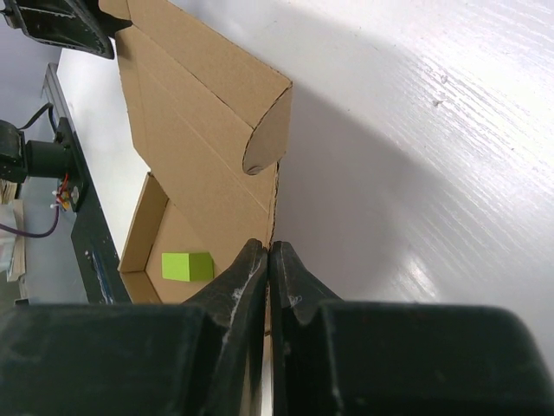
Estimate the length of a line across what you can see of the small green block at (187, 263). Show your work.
Actual span ≈ 2.4 cm
Edge pixels: (187, 253), (187, 281)
Span in pixels = 281 - 253 = 28 px
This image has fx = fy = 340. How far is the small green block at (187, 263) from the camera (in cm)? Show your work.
Distance = focal length * actual span / span in pixels = 340 * 2.4 / 28 = 29.1 cm
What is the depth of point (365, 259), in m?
0.206
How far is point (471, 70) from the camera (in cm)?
16.8
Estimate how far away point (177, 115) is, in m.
0.220
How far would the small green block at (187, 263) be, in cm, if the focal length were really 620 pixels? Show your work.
Distance = focal length * actual span / span in pixels = 620 * 2.4 / 28 = 53.1 cm
